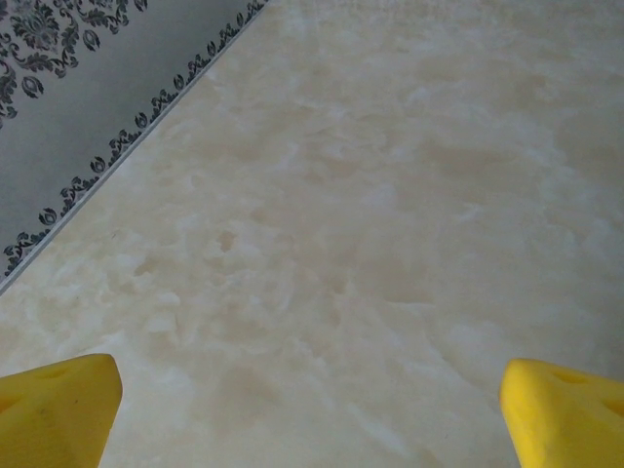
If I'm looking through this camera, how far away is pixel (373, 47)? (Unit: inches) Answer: ~12.0 in
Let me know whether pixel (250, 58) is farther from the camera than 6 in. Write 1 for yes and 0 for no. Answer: 1
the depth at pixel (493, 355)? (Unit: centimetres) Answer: ~16.7 cm
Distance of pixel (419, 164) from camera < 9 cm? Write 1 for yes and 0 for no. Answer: 0
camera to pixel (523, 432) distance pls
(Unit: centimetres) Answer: ~8.6 cm
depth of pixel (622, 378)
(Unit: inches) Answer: ~6.1 in
